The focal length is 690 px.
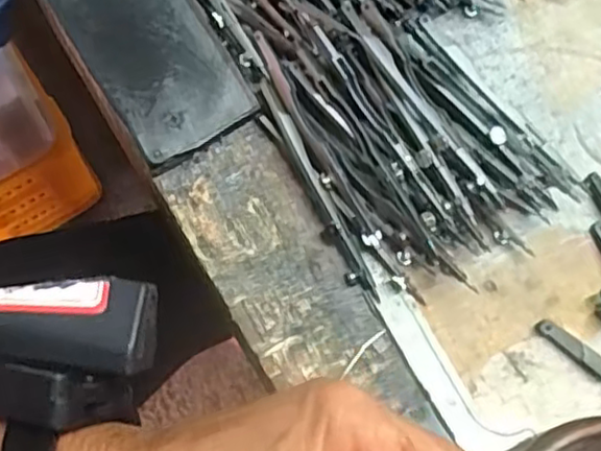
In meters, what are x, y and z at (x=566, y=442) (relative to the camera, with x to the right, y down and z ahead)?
(0.099, 0.082, 0.296)

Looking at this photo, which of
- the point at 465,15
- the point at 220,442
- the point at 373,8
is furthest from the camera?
the point at 465,15

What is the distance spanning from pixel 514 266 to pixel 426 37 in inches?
4.40

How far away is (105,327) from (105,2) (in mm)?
164

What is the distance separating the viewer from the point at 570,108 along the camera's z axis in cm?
34.8

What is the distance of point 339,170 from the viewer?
309mm

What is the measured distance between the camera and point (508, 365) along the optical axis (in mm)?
321

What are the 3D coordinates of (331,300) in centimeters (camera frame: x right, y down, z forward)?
(1.2, 3.2, 31.4)

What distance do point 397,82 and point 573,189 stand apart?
0.310 feet

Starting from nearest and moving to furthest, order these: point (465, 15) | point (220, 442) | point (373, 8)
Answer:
1. point (220, 442)
2. point (373, 8)
3. point (465, 15)

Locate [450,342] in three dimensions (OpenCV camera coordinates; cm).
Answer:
(6.2, 4.9, 31.8)

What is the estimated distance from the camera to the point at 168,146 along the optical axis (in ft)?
0.98

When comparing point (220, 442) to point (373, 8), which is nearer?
point (220, 442)

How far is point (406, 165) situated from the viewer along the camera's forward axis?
307 millimetres

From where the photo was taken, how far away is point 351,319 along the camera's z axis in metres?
0.31

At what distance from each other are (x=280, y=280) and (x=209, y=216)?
4.2cm

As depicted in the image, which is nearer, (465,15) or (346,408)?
(346,408)

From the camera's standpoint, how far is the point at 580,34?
1.168 feet

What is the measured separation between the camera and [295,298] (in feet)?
1.02

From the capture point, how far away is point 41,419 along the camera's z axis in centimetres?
20.3

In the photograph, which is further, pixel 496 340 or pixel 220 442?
pixel 496 340

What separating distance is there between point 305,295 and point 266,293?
0.02 metres

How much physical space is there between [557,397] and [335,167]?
13.3 centimetres
